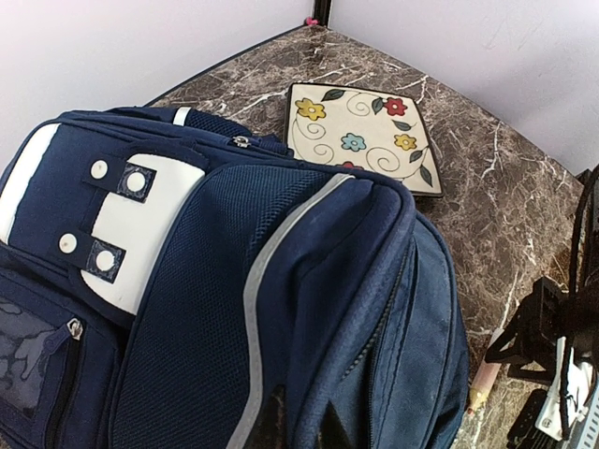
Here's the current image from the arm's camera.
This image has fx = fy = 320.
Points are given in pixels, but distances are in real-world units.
Question: Tell me how far it is between the spot at (x=382, y=225) and the spot at (x=150, y=90).
Answer: Roughly 20 inches.

Question: What's the distance from my viewpoint to the spot at (x=201, y=224)?
Answer: 8 inches from the camera.

Question: What is the distance between the camera and the spot at (x=430, y=286)?
Answer: 7 inches or so.

Question: Compare the spot at (x=150, y=90) with the spot at (x=90, y=147): which one is closer to the camera?
Answer: The spot at (x=90, y=147) is nearer.

Question: For the spot at (x=389, y=115) and the spot at (x=84, y=360), whose distance to the camera is larger?
Answer: The spot at (x=389, y=115) sits farther back.

